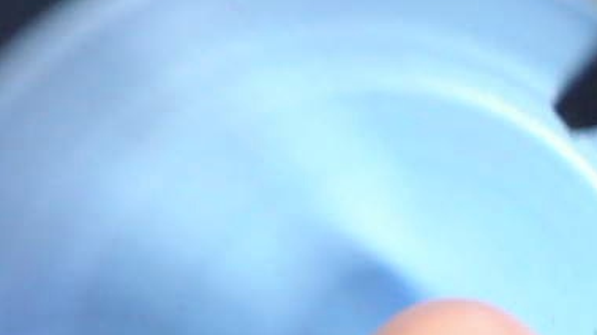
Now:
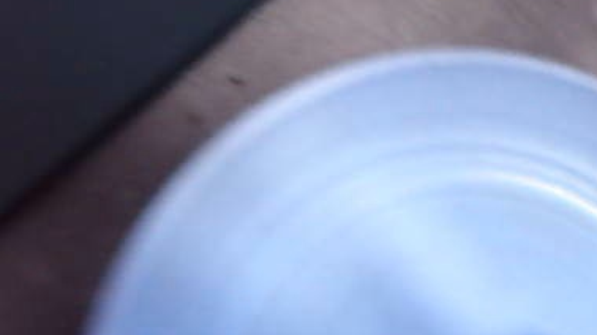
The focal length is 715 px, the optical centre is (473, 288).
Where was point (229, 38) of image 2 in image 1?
hidden
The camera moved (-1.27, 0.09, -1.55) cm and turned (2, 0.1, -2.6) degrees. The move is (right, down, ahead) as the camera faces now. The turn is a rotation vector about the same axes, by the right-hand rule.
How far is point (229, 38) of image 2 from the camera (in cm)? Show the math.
Match in image 1: hidden, so can't triangulate
Depth ≈ 31.2 cm
